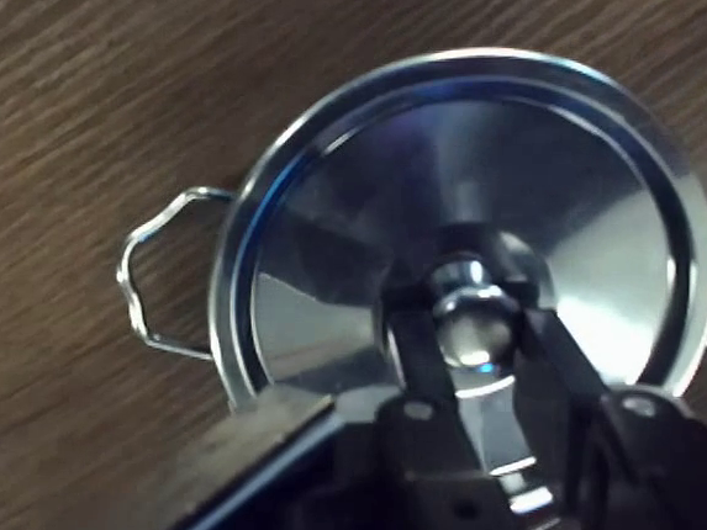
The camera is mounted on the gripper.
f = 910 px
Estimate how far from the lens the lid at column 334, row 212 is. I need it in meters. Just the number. 0.172
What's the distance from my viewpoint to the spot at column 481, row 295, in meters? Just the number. 0.164
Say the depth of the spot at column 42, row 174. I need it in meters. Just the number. 0.188
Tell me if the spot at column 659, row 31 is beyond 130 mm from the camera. yes
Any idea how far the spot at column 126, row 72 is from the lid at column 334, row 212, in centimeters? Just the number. 5.3
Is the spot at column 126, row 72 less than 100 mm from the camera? no
